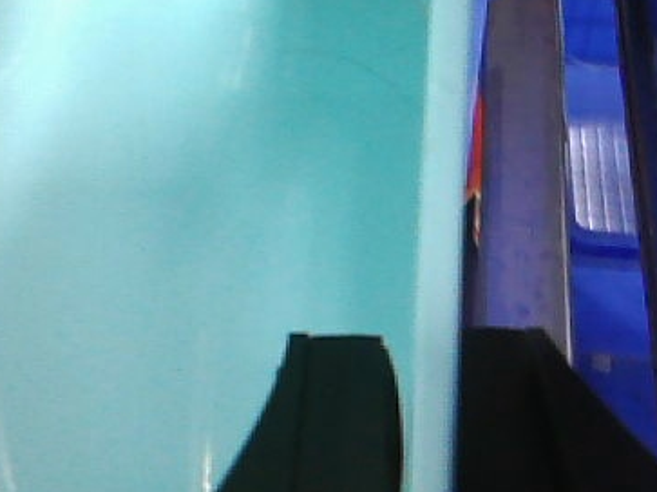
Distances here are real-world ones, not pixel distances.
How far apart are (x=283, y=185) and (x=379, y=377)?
11.2 cm

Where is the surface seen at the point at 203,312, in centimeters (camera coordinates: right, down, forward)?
(-2.8, 1.4, 20.6)

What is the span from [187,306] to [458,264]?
0.107 meters

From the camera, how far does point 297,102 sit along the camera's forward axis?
0.210 m

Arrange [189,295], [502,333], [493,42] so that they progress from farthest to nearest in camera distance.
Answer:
[493,42]
[189,295]
[502,333]

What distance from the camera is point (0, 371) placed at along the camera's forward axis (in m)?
0.219

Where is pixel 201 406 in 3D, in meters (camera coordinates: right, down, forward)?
(-0.029, 0.037, 0.218)

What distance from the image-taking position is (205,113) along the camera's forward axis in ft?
0.697

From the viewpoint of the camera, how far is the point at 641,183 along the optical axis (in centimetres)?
45.3

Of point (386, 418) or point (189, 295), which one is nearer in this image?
point (386, 418)

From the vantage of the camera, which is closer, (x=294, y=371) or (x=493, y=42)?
(x=294, y=371)

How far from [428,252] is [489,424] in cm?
2.5

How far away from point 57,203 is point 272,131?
51mm

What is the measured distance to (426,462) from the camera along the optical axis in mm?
89

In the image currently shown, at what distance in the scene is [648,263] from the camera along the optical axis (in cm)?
43.1

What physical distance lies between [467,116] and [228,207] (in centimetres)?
9.5

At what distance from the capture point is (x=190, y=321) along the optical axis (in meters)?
0.206

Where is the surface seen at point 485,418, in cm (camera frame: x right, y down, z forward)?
(1.6, 1.8, 9.4)

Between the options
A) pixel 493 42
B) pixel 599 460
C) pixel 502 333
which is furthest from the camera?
pixel 493 42

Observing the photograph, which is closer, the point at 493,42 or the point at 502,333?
the point at 502,333

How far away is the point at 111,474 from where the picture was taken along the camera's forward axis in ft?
0.724

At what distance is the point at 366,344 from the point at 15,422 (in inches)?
5.44

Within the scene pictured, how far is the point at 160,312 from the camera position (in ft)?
0.674
